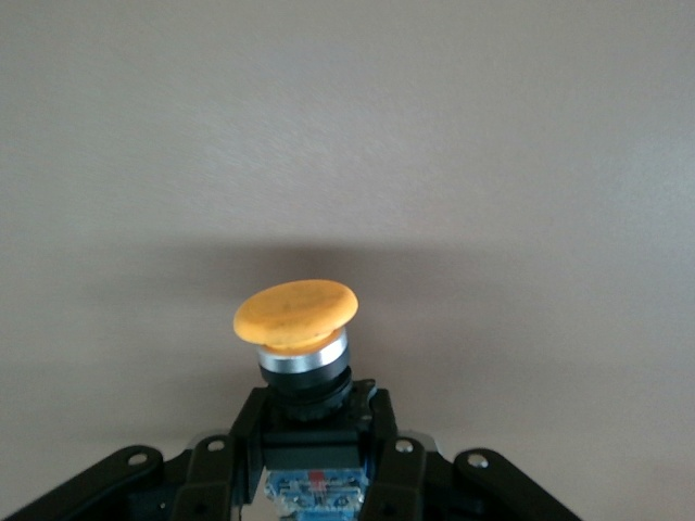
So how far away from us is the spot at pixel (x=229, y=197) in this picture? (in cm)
Maybe 20.5 centimeters.

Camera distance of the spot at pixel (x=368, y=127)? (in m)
The camera is 0.207 meters from the spot at pixel (x=368, y=127).

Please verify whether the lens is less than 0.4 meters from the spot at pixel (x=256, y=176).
Yes

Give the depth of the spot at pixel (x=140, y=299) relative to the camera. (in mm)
Its depth is about 207 millimeters.

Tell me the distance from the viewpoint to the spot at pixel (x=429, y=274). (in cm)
Its depth is about 21.9 centimeters.

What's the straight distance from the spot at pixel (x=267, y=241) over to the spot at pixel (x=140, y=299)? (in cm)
roughly 6.9 centimeters

